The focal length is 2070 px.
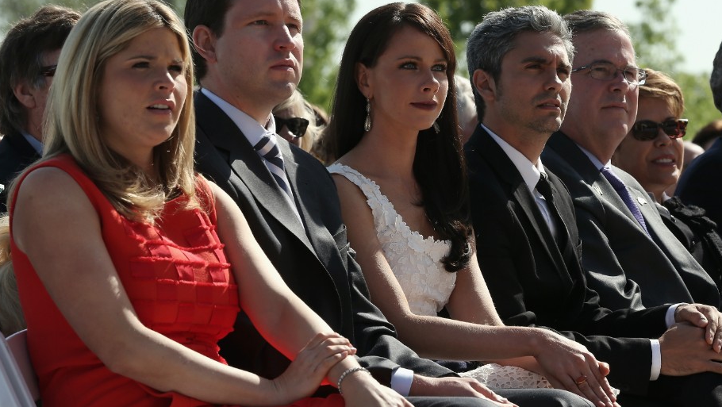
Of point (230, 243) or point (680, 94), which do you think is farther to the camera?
point (680, 94)

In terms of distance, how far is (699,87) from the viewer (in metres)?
47.7

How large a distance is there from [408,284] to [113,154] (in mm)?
2119

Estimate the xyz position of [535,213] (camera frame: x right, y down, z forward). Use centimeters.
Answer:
(74, 4, 884)

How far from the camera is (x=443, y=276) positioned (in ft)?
26.6

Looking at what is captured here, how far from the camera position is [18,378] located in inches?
214

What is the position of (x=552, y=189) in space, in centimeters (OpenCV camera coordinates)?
(87, -6, 935)

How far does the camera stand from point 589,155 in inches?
422

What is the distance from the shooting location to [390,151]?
8414mm

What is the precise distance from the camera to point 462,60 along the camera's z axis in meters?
30.6

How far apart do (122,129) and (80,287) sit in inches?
30.0

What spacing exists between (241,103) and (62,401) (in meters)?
2.19

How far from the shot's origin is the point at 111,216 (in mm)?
5662

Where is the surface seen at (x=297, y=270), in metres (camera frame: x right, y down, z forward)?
(-0.21, 0.23, 6.99)

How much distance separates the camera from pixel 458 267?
806 cm

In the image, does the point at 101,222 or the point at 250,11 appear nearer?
the point at 101,222

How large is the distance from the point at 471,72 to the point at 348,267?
275cm

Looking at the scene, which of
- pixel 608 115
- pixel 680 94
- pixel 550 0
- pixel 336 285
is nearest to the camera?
pixel 336 285

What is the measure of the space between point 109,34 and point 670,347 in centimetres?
324

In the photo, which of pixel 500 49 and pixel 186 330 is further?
pixel 500 49

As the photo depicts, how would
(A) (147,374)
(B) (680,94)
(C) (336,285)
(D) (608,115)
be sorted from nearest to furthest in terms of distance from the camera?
(A) (147,374), (C) (336,285), (D) (608,115), (B) (680,94)

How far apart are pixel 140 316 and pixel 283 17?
7.77 feet

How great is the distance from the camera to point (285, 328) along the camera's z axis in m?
6.14
